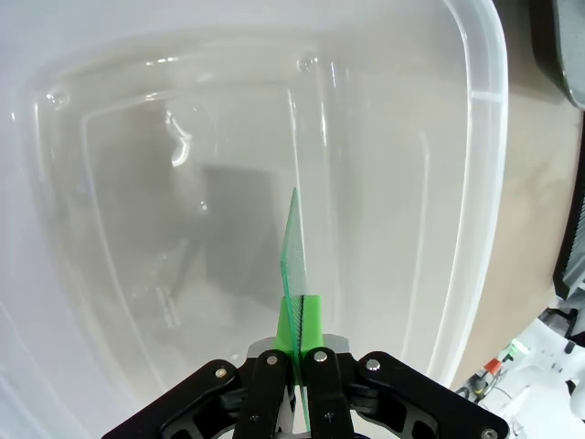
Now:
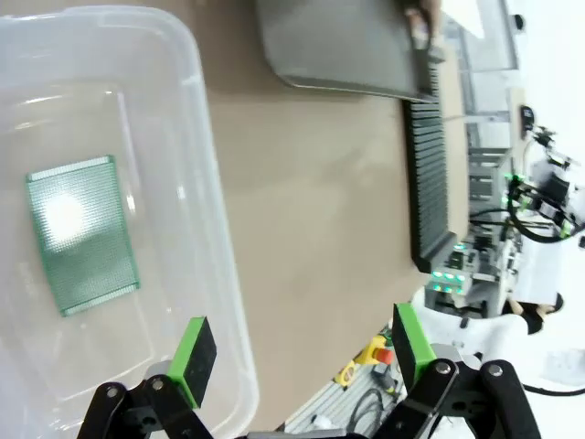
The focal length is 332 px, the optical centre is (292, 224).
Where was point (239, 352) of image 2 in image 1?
hidden
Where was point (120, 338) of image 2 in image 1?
hidden
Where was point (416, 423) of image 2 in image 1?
on the gripper
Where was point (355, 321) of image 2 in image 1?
[491, 340]
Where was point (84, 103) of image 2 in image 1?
[280, 72]
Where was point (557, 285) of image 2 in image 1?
out of view
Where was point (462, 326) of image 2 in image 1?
[566, 350]
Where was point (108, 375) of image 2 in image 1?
hidden
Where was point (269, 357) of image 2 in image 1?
hidden
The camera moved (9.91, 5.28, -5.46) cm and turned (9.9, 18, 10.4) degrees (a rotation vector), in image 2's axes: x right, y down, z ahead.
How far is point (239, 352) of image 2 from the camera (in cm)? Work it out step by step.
Match in image 1: hidden, so can't triangulate
Depth by eye ≈ 24.8 cm
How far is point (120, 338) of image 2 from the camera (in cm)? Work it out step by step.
Match in image 1: hidden, so can't triangulate
Depth by eye ≈ 26.6 cm
